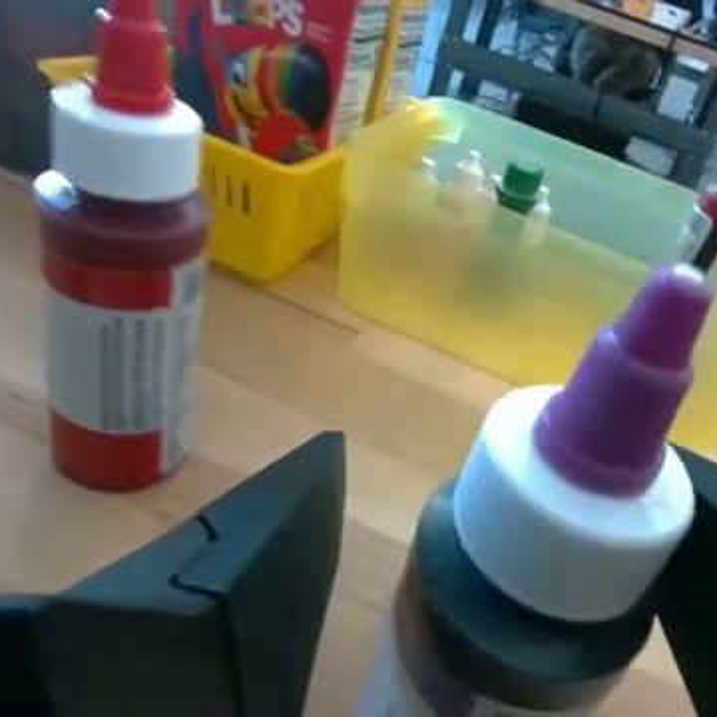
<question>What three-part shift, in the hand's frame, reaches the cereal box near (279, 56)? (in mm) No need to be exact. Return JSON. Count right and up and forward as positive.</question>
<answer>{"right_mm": -70, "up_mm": 76, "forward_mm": 179}</answer>
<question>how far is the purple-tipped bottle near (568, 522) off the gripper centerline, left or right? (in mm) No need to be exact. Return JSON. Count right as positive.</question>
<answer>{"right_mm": 4}</answer>
